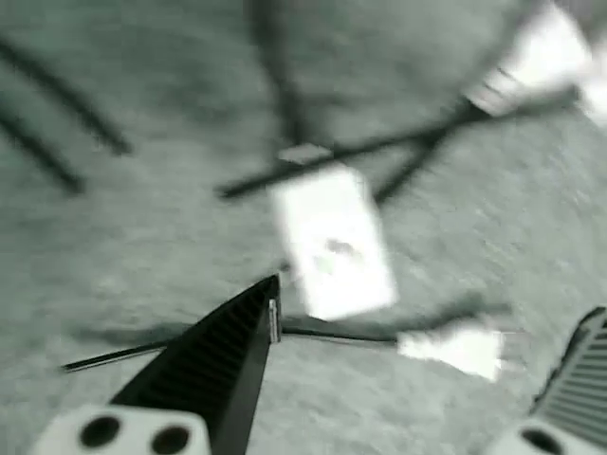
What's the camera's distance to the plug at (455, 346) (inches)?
6.8 in
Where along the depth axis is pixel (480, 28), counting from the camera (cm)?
15.4 cm
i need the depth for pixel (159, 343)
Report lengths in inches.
6.7 in
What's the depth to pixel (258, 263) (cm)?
16.5 cm
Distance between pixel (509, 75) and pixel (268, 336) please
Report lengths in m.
0.127 m
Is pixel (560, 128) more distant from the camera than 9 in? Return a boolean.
false
